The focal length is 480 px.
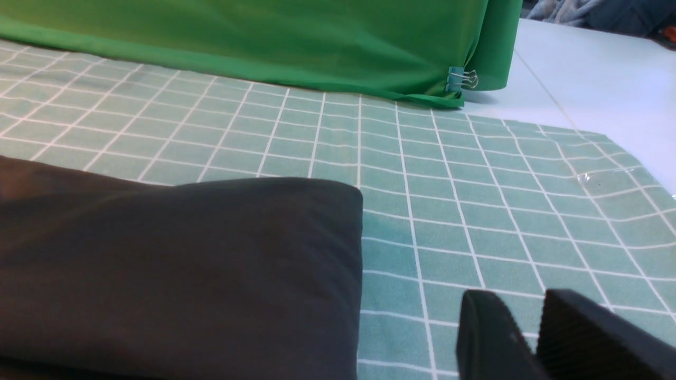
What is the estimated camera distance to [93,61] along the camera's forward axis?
622 millimetres

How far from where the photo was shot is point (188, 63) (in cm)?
64.5

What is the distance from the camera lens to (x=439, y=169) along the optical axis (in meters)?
0.502

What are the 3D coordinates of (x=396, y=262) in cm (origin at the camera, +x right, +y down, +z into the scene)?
(3.7, 4.9, 36.6)

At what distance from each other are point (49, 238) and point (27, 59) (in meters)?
0.450

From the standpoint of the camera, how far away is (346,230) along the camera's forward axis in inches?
12.52

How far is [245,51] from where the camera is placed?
650 mm

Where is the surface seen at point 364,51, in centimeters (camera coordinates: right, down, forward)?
(2.2, -19.4, 63.5)

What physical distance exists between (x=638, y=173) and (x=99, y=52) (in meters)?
0.677

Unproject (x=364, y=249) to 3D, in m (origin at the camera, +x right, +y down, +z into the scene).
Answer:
(0.013, 0.040, 0.375)

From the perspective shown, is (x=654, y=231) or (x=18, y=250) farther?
(x=654, y=231)

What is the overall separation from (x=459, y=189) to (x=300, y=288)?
0.849 ft

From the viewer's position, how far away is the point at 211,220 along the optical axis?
0.293 metres

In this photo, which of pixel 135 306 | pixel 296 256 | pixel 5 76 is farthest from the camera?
pixel 5 76

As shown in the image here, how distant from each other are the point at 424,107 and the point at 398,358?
0.419 meters

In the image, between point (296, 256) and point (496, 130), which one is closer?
point (296, 256)

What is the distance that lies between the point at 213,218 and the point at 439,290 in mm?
166

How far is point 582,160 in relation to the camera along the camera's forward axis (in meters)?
0.555

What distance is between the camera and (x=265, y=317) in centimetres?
23.8

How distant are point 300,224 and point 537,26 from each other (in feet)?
3.425

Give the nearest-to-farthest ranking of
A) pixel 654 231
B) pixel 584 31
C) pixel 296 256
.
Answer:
pixel 296 256, pixel 654 231, pixel 584 31

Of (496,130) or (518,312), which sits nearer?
(518,312)

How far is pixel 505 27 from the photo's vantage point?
2.082ft
